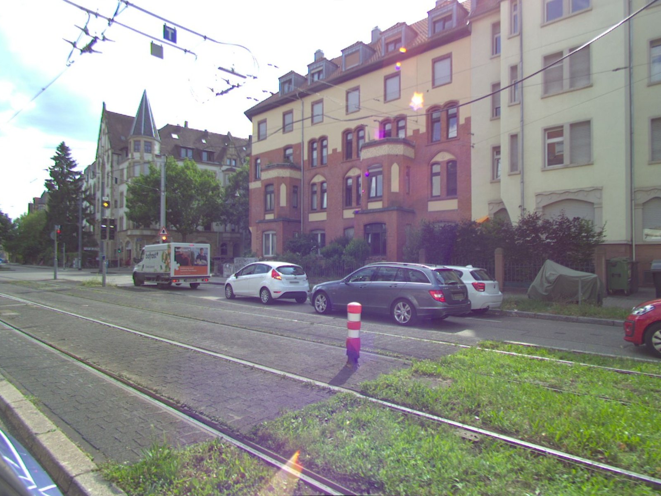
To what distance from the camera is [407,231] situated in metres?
22.1

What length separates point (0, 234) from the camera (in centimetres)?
5943

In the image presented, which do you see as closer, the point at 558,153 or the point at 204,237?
the point at 558,153

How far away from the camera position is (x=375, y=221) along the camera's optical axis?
25822 millimetres

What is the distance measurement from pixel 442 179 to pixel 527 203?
31.8 feet

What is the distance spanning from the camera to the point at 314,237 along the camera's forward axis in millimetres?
30123

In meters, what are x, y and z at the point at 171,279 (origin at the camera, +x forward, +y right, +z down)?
(21.17, -8.07, 1.56)

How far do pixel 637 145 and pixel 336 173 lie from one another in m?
18.5

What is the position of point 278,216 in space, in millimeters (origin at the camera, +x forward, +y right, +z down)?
(32486, -4095, -2389)

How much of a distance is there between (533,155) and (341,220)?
14190 millimetres

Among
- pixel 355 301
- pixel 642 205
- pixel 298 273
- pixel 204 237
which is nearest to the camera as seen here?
pixel 355 301

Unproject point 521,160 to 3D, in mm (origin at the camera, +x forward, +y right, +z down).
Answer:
(20145, 9469, -4193)

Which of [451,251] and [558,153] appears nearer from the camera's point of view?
[451,251]

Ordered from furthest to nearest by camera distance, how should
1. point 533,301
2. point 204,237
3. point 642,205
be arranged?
point 204,237 > point 642,205 > point 533,301

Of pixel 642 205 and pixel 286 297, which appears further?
pixel 642 205

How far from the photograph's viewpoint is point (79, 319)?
31.7 ft

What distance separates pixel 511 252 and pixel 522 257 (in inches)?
18.2

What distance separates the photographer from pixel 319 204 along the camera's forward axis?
3225 centimetres

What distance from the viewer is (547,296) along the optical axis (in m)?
12.7

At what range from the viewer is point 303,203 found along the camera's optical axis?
3330 cm

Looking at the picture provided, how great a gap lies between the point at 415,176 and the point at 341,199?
6443 millimetres

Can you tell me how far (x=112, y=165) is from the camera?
64325 millimetres

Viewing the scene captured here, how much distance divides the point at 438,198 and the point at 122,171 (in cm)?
5458
